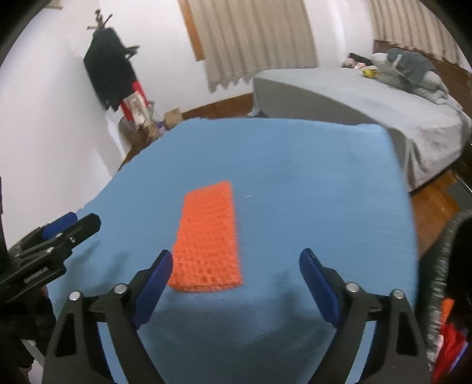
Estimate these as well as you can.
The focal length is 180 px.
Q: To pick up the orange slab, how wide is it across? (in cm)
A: 6.2
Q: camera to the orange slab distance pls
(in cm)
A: 17.3
